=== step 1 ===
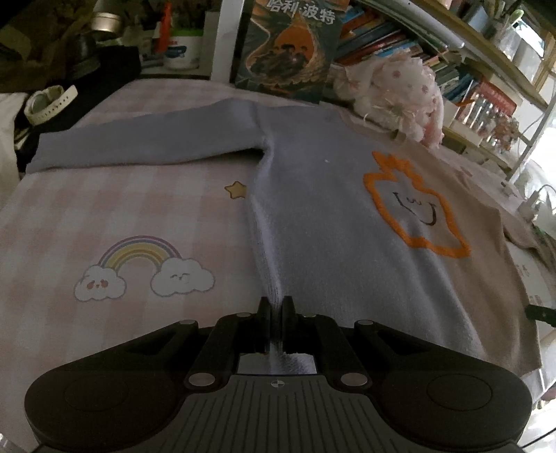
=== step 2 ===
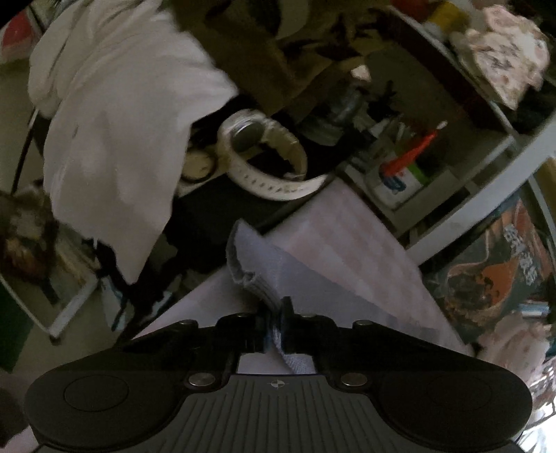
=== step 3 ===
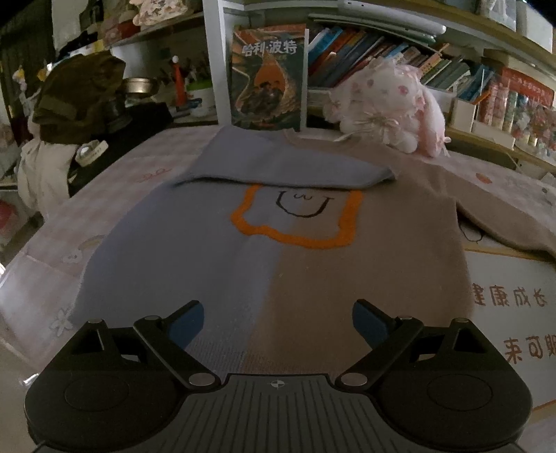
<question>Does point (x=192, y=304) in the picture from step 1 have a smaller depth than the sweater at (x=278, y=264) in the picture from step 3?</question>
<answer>yes</answer>
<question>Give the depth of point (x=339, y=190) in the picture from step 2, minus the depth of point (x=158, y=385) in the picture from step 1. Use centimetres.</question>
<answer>31.8 cm</answer>
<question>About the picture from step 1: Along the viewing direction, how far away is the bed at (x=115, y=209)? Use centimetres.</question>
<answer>19.1 cm</answer>
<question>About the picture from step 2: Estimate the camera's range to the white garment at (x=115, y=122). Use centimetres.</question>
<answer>14.8 cm</answer>
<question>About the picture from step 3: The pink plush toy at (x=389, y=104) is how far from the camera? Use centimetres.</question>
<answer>38.4 cm</answer>
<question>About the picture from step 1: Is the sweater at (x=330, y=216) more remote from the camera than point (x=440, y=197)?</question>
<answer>no</answer>
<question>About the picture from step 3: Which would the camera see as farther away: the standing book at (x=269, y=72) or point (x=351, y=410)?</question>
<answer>the standing book at (x=269, y=72)</answer>
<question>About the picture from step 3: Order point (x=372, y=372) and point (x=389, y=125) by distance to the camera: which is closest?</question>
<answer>point (x=372, y=372)</answer>
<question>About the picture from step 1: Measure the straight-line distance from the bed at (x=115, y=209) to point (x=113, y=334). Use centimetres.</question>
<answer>11.1 cm</answer>
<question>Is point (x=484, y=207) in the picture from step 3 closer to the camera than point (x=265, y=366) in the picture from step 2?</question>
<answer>no</answer>
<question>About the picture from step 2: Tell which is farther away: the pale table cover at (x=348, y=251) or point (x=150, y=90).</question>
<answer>the pale table cover at (x=348, y=251)</answer>
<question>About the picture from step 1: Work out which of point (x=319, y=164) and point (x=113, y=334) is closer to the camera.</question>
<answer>point (x=113, y=334)</answer>
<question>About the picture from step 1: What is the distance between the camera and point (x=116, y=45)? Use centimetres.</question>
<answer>35.4 cm</answer>
